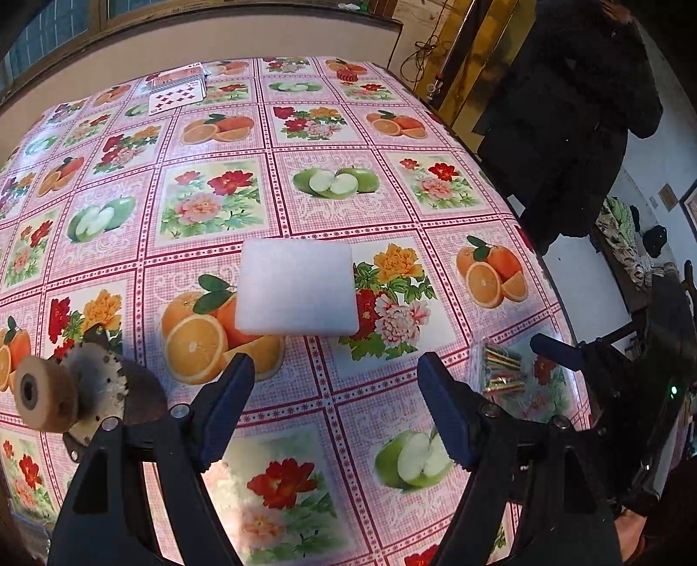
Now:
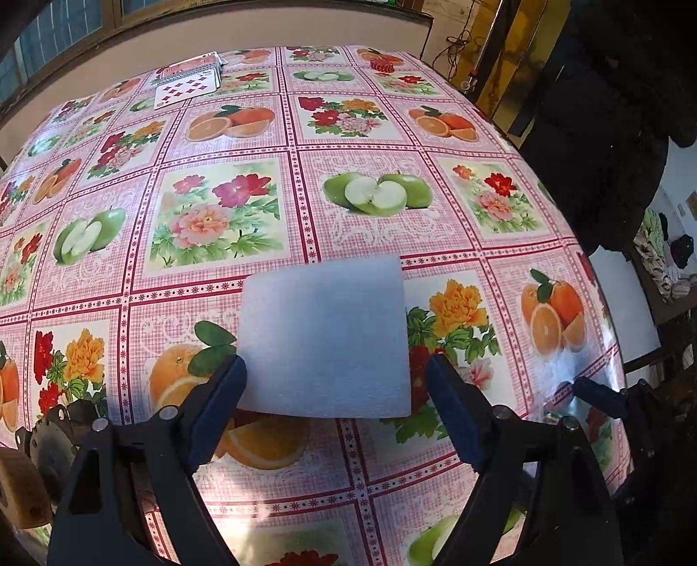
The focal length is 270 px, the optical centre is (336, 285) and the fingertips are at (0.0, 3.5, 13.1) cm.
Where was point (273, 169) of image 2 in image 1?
[254, 166]
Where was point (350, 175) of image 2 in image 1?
[313, 170]
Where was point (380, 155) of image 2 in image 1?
[339, 154]
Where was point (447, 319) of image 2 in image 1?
[388, 271]
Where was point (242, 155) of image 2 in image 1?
[229, 156]
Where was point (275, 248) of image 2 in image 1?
[257, 223]
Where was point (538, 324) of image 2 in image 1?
[475, 278]
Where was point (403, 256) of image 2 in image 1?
[352, 227]
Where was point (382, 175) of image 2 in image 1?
[339, 169]
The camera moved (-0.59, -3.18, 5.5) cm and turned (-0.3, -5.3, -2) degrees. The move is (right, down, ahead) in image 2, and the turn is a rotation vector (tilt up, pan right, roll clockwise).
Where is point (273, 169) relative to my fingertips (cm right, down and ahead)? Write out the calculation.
Same point in image 1: (254, 166)
Lens distortion: too large to triangulate
Depth ≈ 18.8 cm
Right of the camera ≈ -4.8 cm
Down from the camera ≈ -8.9 cm
From the fingertips = (right, down, depth) - fingertips = (-4.8, -8.9, 18.8) - (0.0, 3.5, 13.1) = (-4.8, -12.4, 5.7) cm
Between the fingers? no
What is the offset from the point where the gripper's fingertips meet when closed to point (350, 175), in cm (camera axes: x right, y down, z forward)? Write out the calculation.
Same point in image 1: (313, 170)
Lens distortion: small
With the camera's turn undone = (313, 170) rotated by (0.3, 5.3, 2) degrees = (342, 168)
Parallax in x = 342 - 350 = -8 px, too small to triangulate
Depth ≈ 19.5 cm
Right of the camera ≈ 1.0 cm
Down from the camera ≈ -8.5 cm
From the fingertips = (right, down, depth) - fingertips = (1.0, -8.5, 19.5) - (0.0, 3.5, 13.1) = (1.0, -12.0, 6.4) cm
Between the fingers? no
